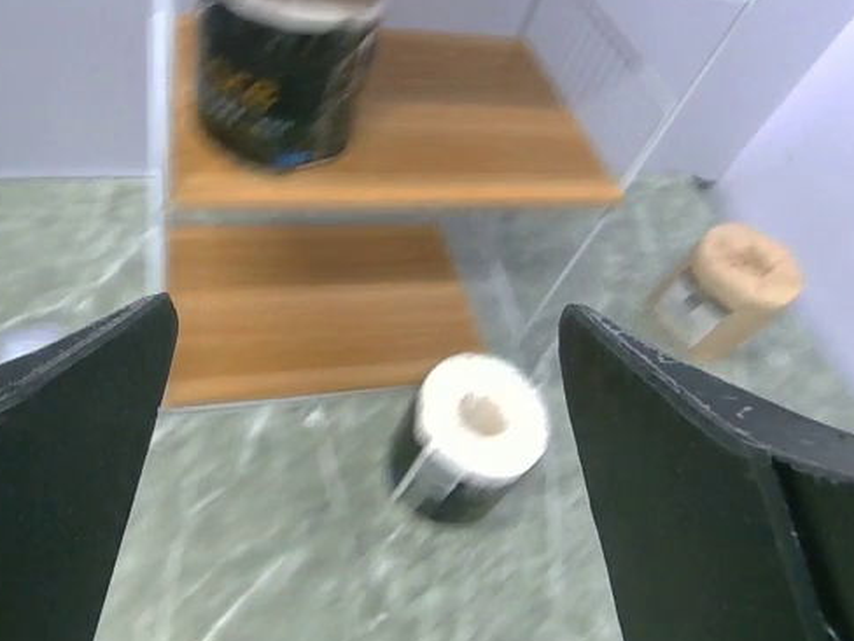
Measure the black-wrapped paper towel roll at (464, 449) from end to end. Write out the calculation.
Real size ≈ 13.0 cm
Endpoints: (427, 515), (512, 366)
Apparent size = √((512 - 427)² + (515 - 366)²) = 172 px
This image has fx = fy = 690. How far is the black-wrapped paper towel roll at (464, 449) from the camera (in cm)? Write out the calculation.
Distance from the camera = focal length · real size / apparent size = 690 · 13.0 / 172 = 52.2 cm
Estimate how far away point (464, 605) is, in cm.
50.6
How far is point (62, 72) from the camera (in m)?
0.599
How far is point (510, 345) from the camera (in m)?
0.681
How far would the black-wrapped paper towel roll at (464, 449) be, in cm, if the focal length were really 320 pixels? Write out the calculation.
Distance from the camera = focal length · real size / apparent size = 320 · 13.0 / 172 = 24.2 cm
